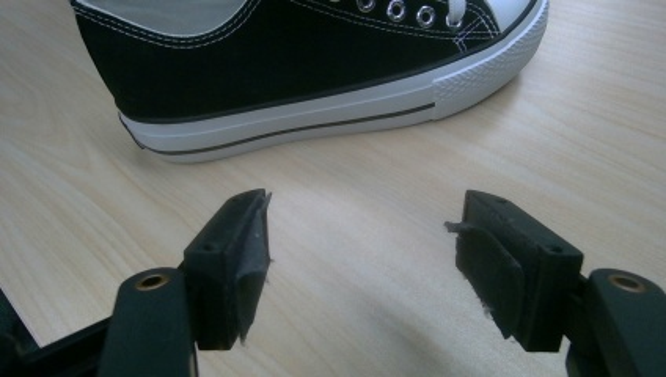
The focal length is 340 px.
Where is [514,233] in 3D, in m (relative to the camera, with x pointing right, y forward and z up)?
(0.040, 0.075, -0.010)

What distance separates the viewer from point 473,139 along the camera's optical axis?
0.615ft

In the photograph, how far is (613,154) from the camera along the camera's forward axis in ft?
0.573

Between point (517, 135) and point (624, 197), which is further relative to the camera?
point (517, 135)

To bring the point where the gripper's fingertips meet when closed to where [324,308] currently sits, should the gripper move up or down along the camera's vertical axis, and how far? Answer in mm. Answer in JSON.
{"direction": "down", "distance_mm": 44}

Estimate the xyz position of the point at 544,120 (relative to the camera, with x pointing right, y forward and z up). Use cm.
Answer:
(11.9, 19.1, 3.8)

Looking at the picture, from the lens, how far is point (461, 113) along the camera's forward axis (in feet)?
0.653

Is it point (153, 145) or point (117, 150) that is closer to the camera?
point (153, 145)

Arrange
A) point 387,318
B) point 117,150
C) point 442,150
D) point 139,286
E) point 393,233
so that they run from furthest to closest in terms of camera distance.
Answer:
point 117,150 > point 442,150 > point 393,233 > point 387,318 > point 139,286

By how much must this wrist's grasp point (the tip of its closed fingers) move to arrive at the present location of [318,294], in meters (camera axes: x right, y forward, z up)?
(-0.015, 0.033, -0.039)

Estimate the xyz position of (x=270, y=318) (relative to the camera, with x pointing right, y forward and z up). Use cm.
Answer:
(-2.5, 14.1, -5.4)

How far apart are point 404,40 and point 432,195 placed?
0.260 ft

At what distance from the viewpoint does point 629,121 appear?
18.6 cm

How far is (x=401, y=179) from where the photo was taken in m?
0.176

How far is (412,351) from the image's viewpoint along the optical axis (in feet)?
0.426

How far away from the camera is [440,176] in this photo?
17.5cm

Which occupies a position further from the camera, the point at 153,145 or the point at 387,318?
the point at 153,145

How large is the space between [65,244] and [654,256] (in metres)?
0.271

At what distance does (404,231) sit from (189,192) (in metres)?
0.114

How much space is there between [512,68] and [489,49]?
0.023 meters

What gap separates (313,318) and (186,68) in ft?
0.409

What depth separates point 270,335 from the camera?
13.7cm

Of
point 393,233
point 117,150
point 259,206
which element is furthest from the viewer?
point 117,150

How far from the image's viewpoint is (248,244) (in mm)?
82

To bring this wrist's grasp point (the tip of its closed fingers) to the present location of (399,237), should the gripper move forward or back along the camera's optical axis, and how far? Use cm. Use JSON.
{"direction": "forward", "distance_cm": 4.5}

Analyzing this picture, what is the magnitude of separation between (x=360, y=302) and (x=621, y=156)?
15.4 cm

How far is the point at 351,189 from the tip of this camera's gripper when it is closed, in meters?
0.063
